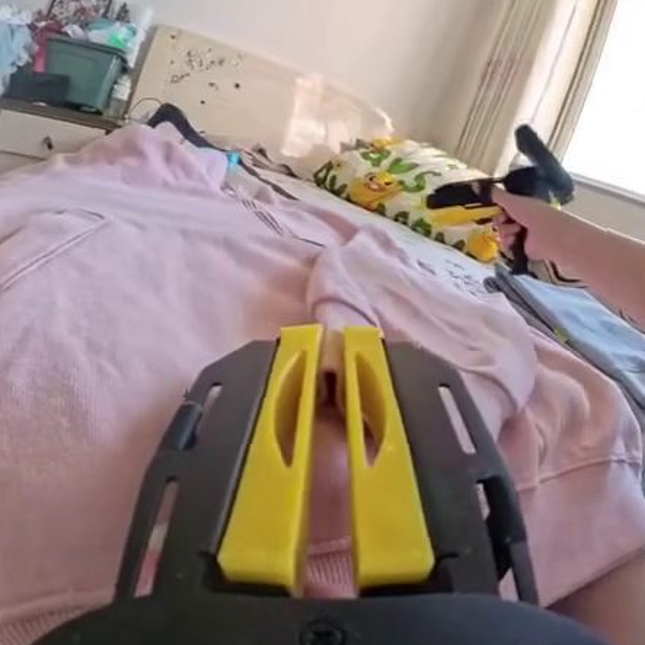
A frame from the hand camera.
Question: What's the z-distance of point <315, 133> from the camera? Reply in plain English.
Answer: In this image, the depth of point <315, 133> is roughly 289 cm.

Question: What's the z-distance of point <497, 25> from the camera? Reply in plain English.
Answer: In this image, the depth of point <497, 25> is roughly 259 cm.

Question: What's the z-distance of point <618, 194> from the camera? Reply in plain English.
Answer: In this image, the depth of point <618, 194> is roughly 197 cm.

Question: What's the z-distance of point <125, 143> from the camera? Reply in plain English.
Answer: In this image, the depth of point <125, 143> is roughly 58 cm.

